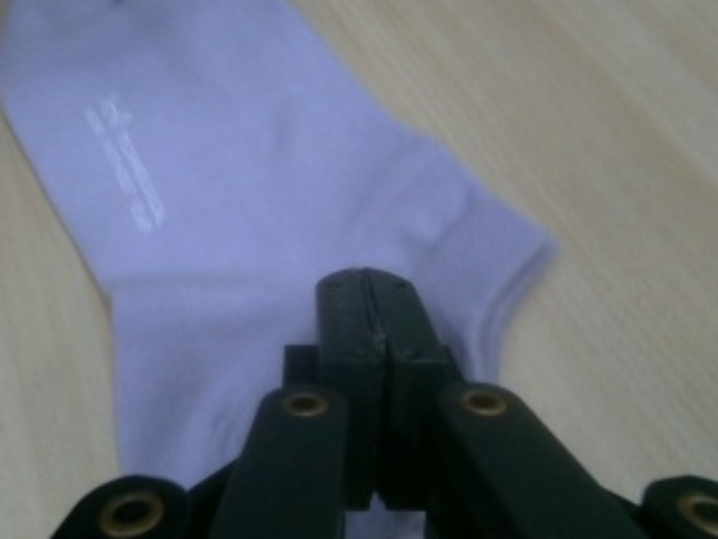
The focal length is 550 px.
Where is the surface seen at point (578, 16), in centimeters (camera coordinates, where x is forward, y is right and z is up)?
(16.7, 6.4, 7.4)

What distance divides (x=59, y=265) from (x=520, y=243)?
108mm

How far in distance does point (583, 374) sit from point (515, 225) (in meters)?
0.037

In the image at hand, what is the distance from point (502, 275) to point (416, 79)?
6.5cm

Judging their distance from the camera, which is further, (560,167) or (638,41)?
(638,41)

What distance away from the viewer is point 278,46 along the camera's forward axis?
0.515 ft

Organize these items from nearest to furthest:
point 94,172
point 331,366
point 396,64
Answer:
point 331,366
point 94,172
point 396,64

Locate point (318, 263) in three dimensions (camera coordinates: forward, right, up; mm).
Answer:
(116, -9, 1)

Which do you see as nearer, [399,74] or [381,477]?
[381,477]

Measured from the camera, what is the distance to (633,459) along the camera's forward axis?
11.2cm

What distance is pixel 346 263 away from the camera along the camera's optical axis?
116 millimetres

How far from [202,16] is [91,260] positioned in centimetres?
8.4

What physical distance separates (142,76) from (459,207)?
0.095m

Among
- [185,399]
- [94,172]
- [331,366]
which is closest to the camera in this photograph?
[331,366]

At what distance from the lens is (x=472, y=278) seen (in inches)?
4.44

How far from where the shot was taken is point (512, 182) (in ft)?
0.460

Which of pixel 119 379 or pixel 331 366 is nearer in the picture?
pixel 331 366

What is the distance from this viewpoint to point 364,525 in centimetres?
9.1

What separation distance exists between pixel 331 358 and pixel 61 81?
0.128 meters

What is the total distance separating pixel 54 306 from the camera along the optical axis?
0.119m

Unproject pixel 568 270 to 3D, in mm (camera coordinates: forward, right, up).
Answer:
(130, 47, 0)

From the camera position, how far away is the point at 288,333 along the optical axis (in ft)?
0.346

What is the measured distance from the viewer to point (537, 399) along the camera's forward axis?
116 millimetres
